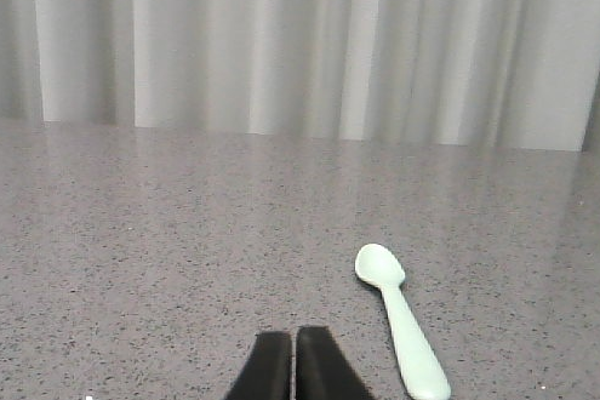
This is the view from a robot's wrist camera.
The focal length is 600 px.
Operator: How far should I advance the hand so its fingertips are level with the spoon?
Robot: That'd be 25.8 centimeters.
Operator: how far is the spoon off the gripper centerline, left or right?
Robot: For the spoon: 6.3 centimeters right.
